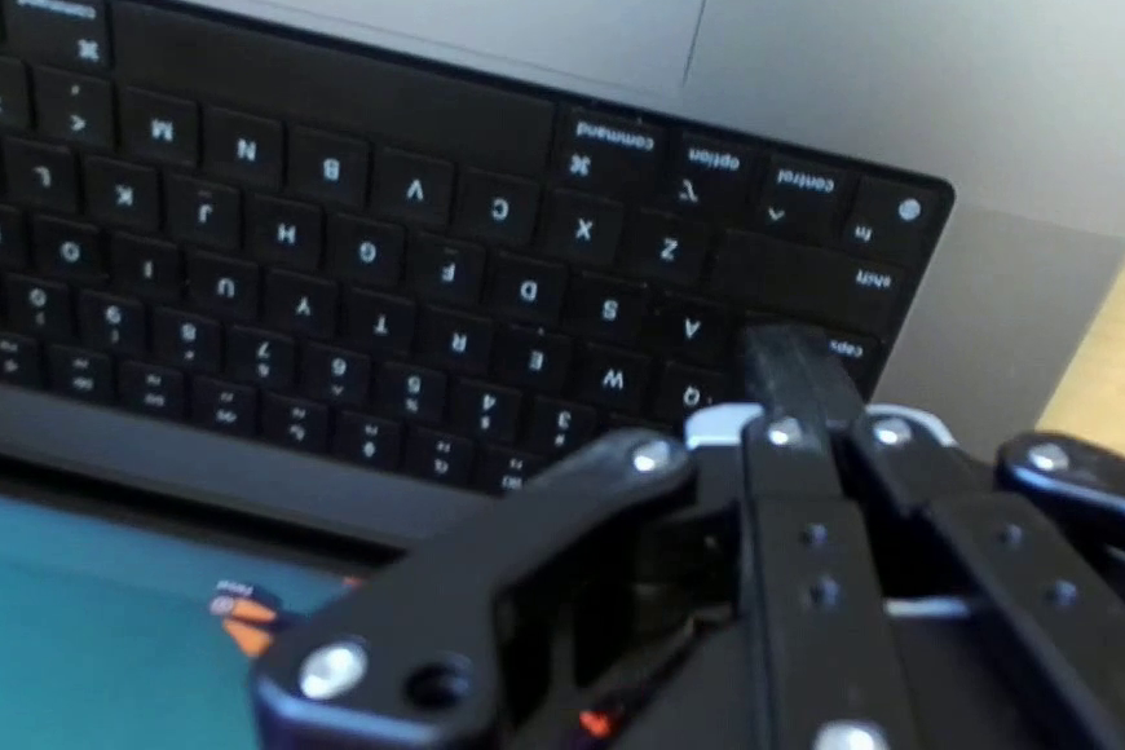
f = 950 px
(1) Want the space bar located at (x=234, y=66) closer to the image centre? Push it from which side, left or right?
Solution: left
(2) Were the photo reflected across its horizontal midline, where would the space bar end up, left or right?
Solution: left
